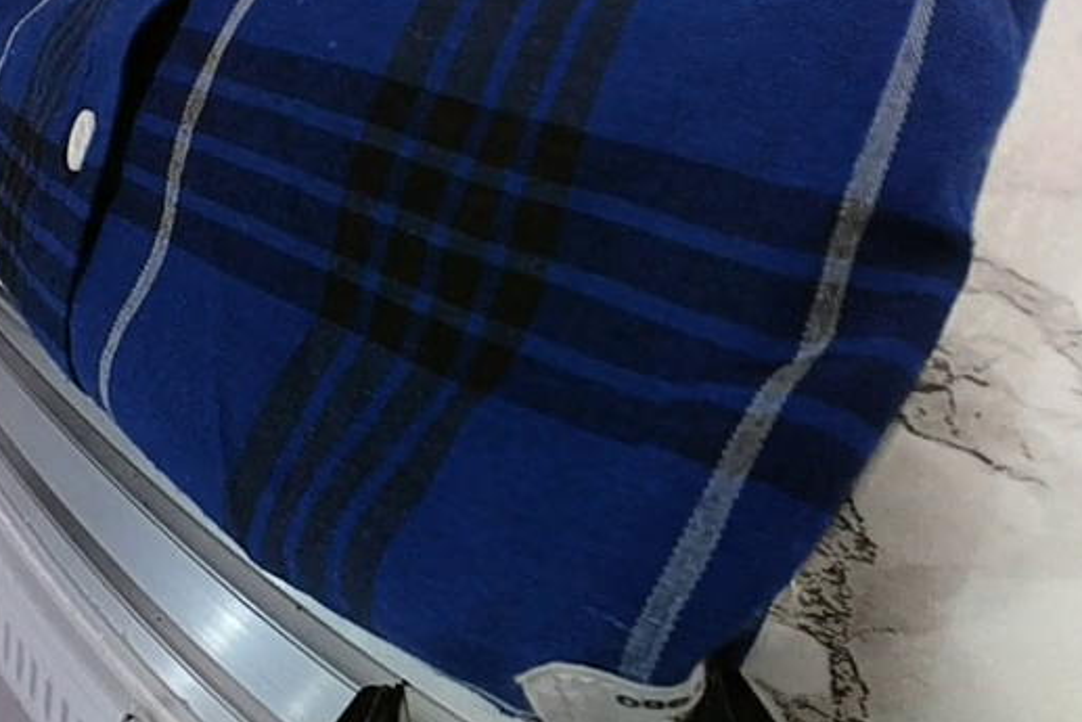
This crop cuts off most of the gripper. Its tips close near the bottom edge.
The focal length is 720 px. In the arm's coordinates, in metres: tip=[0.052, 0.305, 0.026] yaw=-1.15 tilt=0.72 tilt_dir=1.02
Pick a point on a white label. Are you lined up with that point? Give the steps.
White label: pixel (622, 704)
Spot straight below the gripper: (576, 682)
Error right in the picture ≈ 0.018 m
Error up in the picture ≈ 0.009 m, after correcting for the viewing angle (in raw pixels, the point is below the landing spot)
Picture right, in the arm's axes = (cos(yaw), sin(yaw)) = (cos(-1.15), sin(-1.15)) = (0.408, -0.913)
Picture up, in the arm's axes = (-sin(yaw), cos(yaw)) = (0.913, 0.408)
Move = error right · picture right + error up · picture up = 0.018 · (0.408, -0.913) + 0.009 · (0.913, 0.408) = (0.016, -0.013) m
Goal = tip + move = (0.052, 0.305) + (0.016, -0.013) = (0.068, 0.292) m
Distance to move = √(0.016² + (-0.013)²) = 0.021 m
Lined up (within 0.02 m)? 0.021 ≥ 0.02, so no
